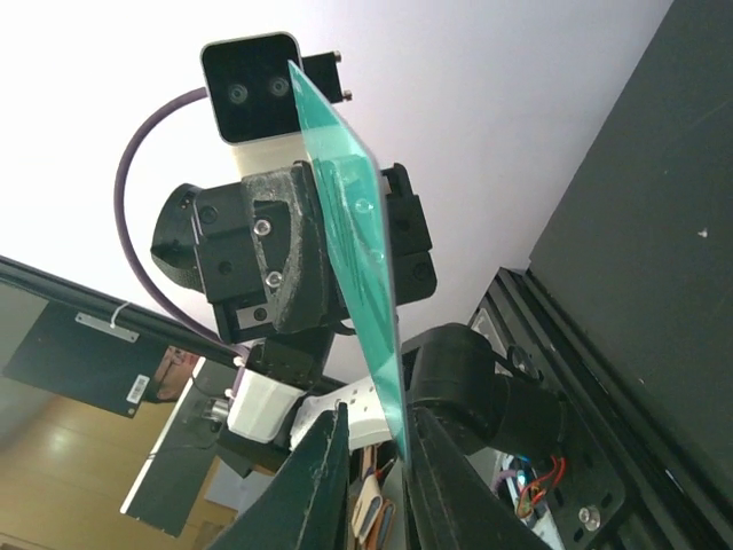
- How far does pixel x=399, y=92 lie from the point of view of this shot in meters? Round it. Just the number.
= 0.59
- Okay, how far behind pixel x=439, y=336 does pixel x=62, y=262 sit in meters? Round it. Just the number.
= 0.31
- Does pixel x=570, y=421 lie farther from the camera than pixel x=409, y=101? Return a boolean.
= false
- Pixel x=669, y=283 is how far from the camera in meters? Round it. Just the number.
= 0.33
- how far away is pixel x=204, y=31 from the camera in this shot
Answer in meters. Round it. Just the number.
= 0.55
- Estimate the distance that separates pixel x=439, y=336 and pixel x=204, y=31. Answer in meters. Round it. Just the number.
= 0.48
